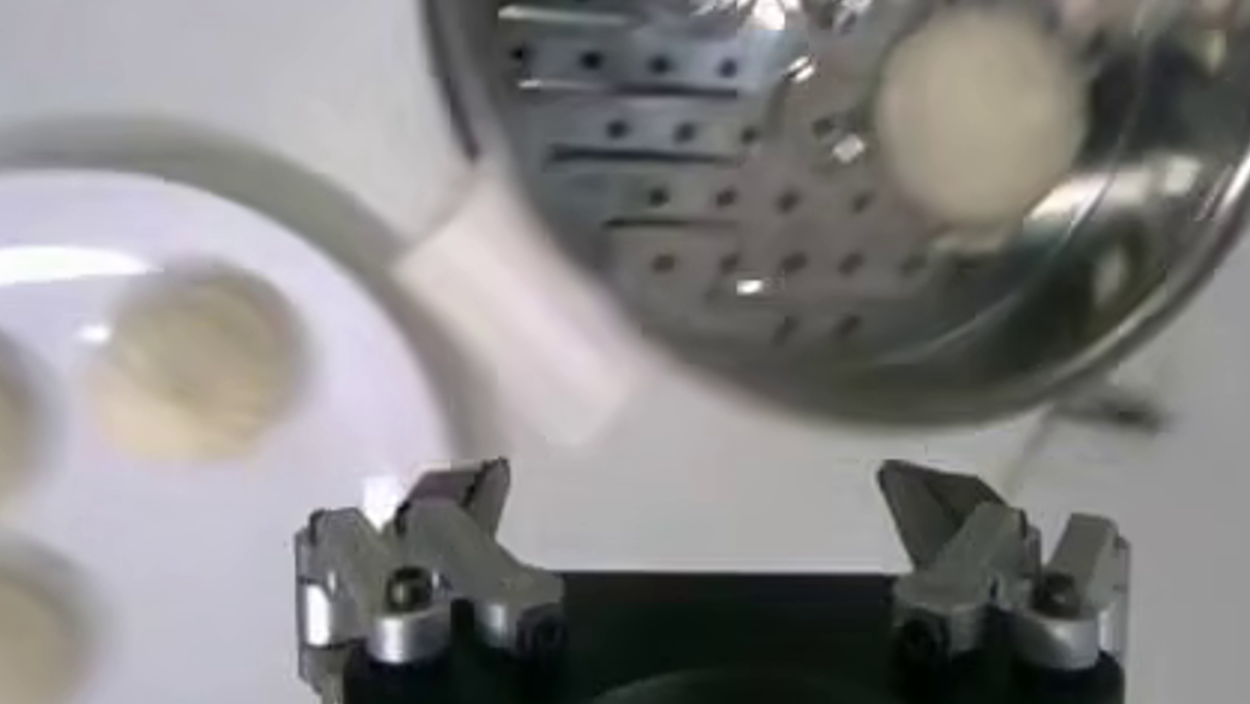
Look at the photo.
Tell me the distance between the camera and the steamer. Answer in centimeters.
34.8

Does the baozi surpass 15 cm in width?
no

Please estimate how far the baozi at (977, 108) lies from the steamer at (672, 55). Answer in centimeters.
10.9

Work out how far the baozi is from the camera's viewpoint. Answer in centimeters.
34.4

